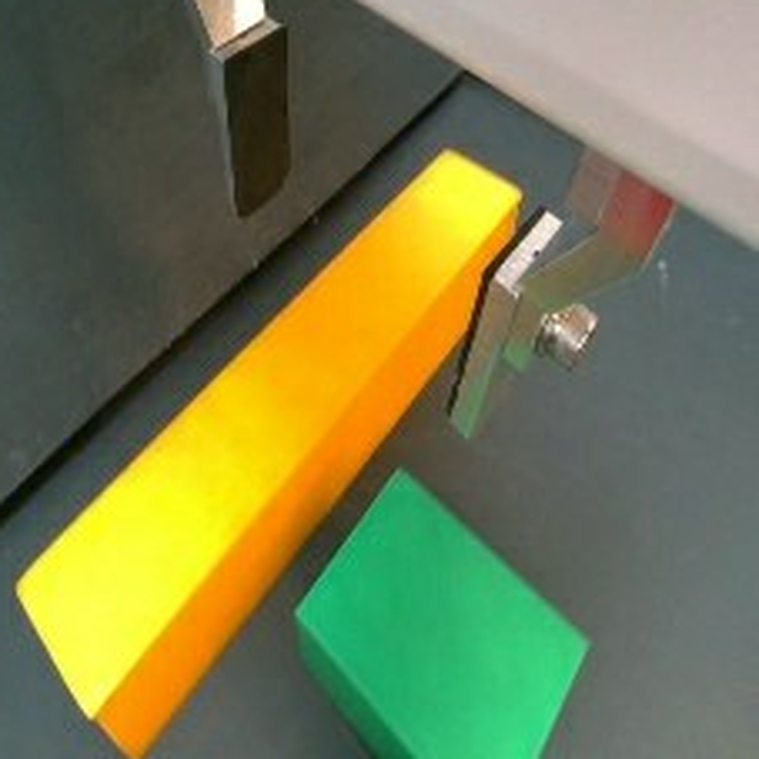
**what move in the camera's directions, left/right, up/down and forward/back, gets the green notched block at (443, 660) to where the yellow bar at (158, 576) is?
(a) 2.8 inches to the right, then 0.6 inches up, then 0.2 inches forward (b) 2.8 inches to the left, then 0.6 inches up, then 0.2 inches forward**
b

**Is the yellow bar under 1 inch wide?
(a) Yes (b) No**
b

